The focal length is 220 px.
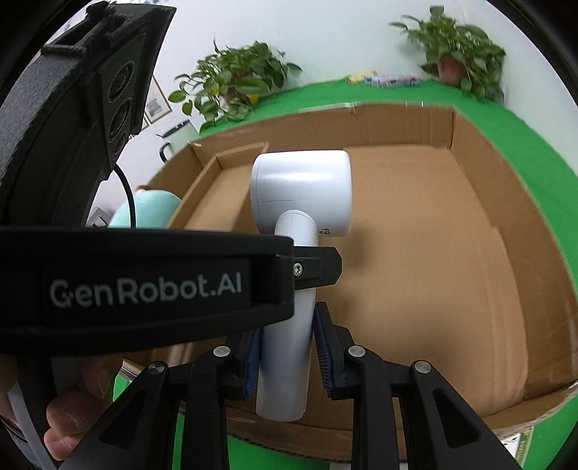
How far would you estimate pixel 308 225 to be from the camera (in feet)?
0.38

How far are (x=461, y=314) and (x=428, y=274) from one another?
43mm

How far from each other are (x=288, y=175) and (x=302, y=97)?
2.367ft

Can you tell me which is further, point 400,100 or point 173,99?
point 173,99

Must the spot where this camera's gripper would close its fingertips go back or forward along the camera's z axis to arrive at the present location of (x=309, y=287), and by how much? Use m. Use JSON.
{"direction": "back", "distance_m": 0.032}

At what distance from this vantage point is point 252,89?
2.064 ft

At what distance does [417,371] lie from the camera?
6.0cm

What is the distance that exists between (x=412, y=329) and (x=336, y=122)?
0.26m

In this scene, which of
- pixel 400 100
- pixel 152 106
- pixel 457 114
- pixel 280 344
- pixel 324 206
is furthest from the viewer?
pixel 152 106

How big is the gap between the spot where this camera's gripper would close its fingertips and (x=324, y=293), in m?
0.05

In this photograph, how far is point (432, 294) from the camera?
14.2 centimetres

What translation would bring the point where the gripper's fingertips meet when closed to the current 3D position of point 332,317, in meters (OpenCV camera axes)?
(0.031, 0.013, 0.029)

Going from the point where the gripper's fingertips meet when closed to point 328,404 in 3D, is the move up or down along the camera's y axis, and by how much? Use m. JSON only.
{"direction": "down", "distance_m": 0.063}

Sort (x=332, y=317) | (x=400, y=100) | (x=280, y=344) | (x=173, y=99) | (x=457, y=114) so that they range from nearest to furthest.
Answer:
1. (x=280, y=344)
2. (x=332, y=317)
3. (x=457, y=114)
4. (x=400, y=100)
5. (x=173, y=99)

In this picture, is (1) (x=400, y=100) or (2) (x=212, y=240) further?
(1) (x=400, y=100)

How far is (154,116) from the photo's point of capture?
3.428 feet

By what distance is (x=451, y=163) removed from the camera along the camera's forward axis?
8.57 inches

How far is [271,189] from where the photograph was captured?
0.382 feet

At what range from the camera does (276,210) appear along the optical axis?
119 millimetres

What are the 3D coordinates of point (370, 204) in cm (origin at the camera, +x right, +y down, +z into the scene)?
(8.4, -4.8, 21.6)

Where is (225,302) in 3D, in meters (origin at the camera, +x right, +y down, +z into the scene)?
(-0.015, 0.012, 0.051)

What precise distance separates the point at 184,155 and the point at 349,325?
0.37 metres

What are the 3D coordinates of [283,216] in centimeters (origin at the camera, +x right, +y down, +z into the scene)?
(-0.3, -1.9, 11.9)

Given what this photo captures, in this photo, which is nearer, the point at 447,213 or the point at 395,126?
the point at 447,213

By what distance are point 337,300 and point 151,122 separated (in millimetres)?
1593

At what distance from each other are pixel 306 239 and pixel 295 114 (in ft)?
0.75

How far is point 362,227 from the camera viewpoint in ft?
0.66
